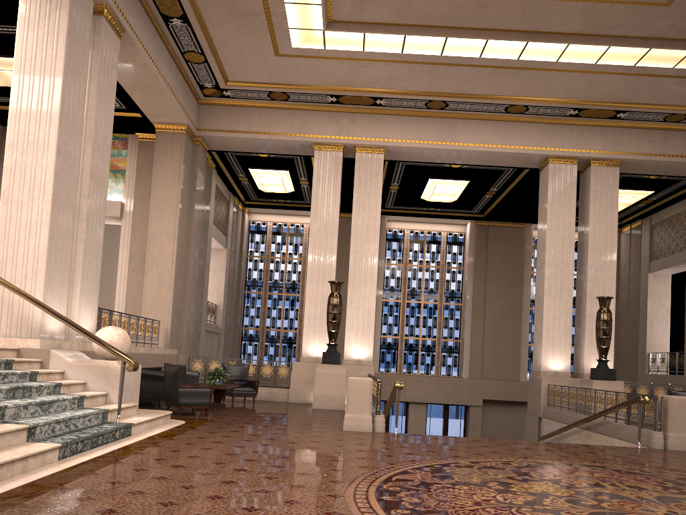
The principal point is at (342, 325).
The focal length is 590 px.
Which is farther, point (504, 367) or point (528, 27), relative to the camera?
point (504, 367)

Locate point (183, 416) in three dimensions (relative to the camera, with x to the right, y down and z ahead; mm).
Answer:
(-2572, 1471, 9502)

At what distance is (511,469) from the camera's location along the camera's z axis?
249 inches

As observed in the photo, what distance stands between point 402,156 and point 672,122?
6.49 m

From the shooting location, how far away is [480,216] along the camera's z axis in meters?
21.0

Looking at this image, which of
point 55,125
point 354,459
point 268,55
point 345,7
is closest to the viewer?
point 354,459

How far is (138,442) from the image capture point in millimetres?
6613

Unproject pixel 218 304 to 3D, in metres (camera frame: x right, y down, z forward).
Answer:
(-4.05, -0.69, 19.14)

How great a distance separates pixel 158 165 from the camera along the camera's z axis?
1384 centimetres

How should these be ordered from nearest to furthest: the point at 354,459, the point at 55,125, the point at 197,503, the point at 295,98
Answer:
the point at 197,503 → the point at 354,459 → the point at 55,125 → the point at 295,98

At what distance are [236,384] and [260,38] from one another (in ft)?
22.7

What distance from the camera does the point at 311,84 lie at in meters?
13.5

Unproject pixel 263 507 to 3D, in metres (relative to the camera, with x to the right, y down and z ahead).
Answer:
(-0.55, 1.25, 4.06)

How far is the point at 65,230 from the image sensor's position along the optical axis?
8405 millimetres

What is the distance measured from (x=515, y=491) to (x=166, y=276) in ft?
34.5

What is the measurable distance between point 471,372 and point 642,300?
6017mm

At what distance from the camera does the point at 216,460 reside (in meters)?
5.77

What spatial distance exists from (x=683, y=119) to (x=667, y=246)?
519cm

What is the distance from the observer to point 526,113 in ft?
46.6

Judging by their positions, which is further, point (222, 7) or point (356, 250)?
point (356, 250)

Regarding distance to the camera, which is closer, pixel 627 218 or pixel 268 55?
pixel 268 55

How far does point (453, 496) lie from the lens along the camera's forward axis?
15.8ft

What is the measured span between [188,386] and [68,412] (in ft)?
10.1
